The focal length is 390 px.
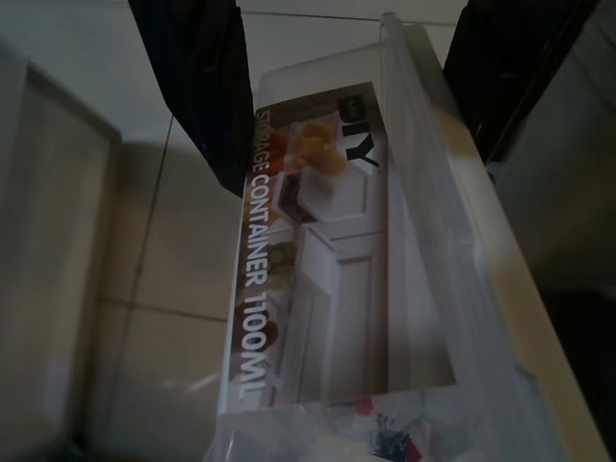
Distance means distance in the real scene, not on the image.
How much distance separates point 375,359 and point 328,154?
0.167 ft

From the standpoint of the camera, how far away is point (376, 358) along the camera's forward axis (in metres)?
0.077

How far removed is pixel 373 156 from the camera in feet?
0.324

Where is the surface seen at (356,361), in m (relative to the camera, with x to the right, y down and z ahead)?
(0.010, 0.027, 0.077)

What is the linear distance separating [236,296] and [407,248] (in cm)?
3.9

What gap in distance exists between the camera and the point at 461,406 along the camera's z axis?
0.072 meters

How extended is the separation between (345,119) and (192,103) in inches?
1.80

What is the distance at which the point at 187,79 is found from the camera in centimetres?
7.0

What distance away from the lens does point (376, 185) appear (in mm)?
94

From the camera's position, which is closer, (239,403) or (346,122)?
(239,403)

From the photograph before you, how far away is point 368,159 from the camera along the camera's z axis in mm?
98

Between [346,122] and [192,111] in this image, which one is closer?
[192,111]

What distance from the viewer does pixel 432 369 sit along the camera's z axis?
0.245 ft

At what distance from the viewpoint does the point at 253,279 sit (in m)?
0.083

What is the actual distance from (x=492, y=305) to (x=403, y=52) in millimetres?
62

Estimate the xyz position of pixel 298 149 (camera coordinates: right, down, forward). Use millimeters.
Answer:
(-2, -20, 101)

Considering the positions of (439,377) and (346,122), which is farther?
(346,122)
